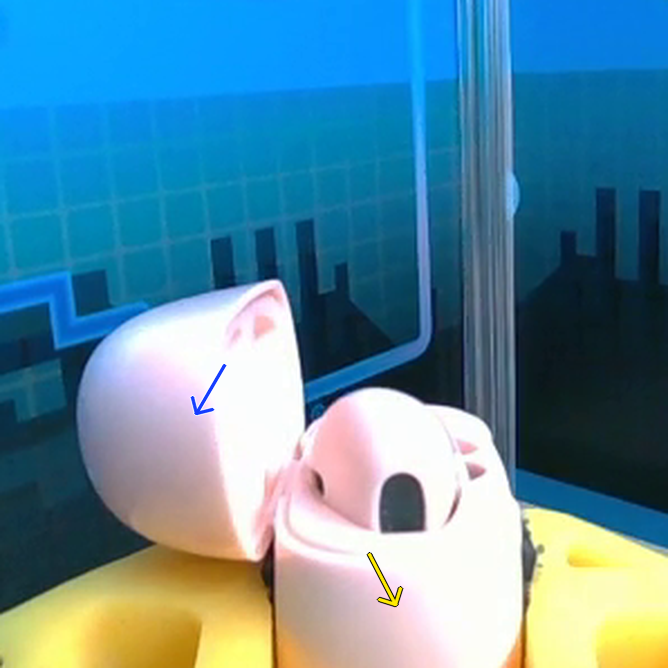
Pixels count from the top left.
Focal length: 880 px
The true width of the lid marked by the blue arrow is 0.8 inches.
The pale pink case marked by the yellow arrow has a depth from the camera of 2.6 inches.
